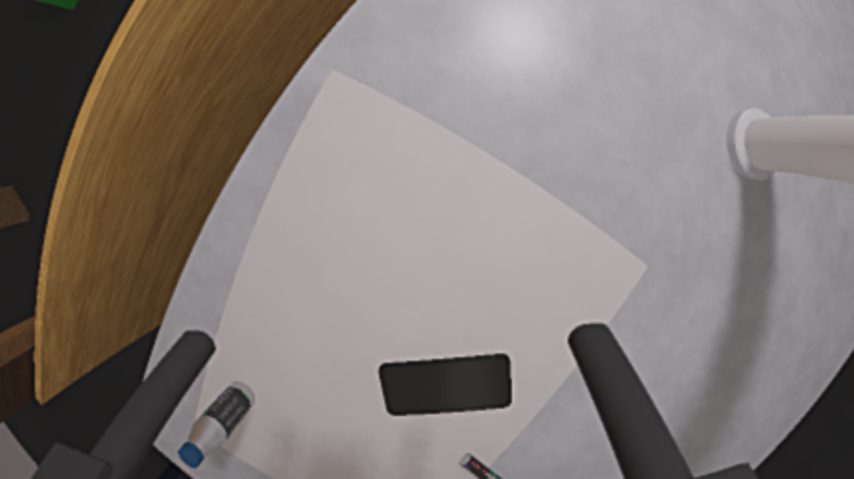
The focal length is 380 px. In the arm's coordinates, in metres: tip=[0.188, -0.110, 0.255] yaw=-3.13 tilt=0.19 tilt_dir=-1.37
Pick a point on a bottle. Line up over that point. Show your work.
Bottle: pixel (217, 424)
Spot straight below the gripper: (434, 217)
Gap right in the picture: about -0.267 m
Gap up in the picture: about -0.217 m
Picture right, in the arm's axes = (cos(yaw), sin(yaw)) = (cos(-3.13), sin(-3.13)) = (-1.000, -0.012)
Picture up, in the arm's axes = (-sin(yaw), cos(yaw)) = (0.012, -1.000)
Move = gap right * picture right + gap up * picture up = -0.267 * (-1.000, -0.012) + (-0.217) * (0.012, -1.000) = (0.264, 0.220) m
Target = tip + move = (0.188, -0.110) + (0.264, 0.220) = (0.452, 0.110) m
Length of the move = sqrt(0.264^2 + 0.220^2) = 0.344 m
Already lined up (within 0.02 m)? 0.344 >= 0.02, so no
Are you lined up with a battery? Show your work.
Battery: pixel (481, 472)
Spot straight below the gripper: (434, 217)
Gap right in the picture: about 0.052 m
Gap up in the picture: about -0.333 m
Picture right, in the arm's axes = (cos(yaw), sin(yaw)) = (cos(-3.13), sin(-3.13)) = (-1.000, -0.012)
Picture up, in the arm's axes = (-sin(yaw), cos(yaw)) = (0.012, -1.000)
Move = gap right * picture right + gap up * picture up = 0.052 * (-1.000, -0.012) + (-0.333) * (0.012, -1.000) = (-0.056, 0.332) m
Target = tip + move = (0.188, -0.110) + (-0.056, 0.332) = (0.132, 0.222) m
Length of the move = sqrt((-0.056)^2 + 0.332^2) = 0.337 m
Lined up (within 0.02 m)? 0.337 >= 0.02, so no
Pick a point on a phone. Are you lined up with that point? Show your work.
Phone: pixel (446, 385)
Spot straight below the gripper: (434, 217)
Gap right in the picture: about 0.007 m
Gap up in the picture: about -0.197 m
Picture right, in the arm's axes = (cos(yaw), sin(yaw)) = (cos(-3.13), sin(-3.13)) = (-1.000, -0.012)
Picture up, in the arm's axes = (-sin(yaw), cos(yaw)) = (0.012, -1.000)
Move = gap right * picture right + gap up * picture up = 0.007 * (-1.000, -0.012) + (-0.197) * (0.012, -1.000) = (-0.009, 0.197) m
Target = tip + move = (0.188, -0.110) + (-0.009, 0.197) = (0.179, 0.087) m
Length of the move = sqrt((-0.009)^2 + 0.197^2) = 0.197 m
Lined up (within 0.02 m)? 0.197 >= 0.02, so no
